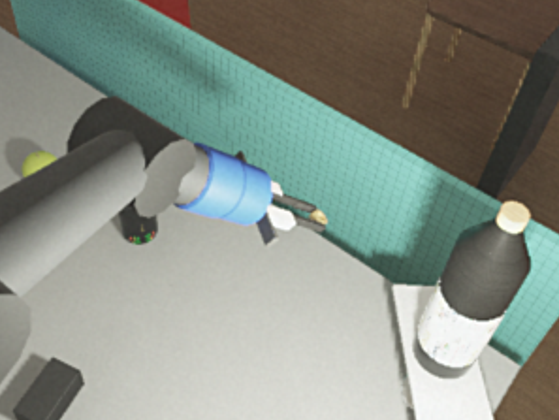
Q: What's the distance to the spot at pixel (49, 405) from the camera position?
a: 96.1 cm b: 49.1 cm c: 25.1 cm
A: a
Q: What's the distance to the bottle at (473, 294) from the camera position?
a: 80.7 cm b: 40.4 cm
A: a
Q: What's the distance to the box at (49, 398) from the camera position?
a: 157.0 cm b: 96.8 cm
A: b
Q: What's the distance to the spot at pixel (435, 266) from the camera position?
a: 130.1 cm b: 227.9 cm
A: a
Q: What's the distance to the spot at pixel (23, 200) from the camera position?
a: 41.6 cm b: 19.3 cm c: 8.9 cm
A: a
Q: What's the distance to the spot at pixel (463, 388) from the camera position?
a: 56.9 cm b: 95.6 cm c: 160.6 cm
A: b
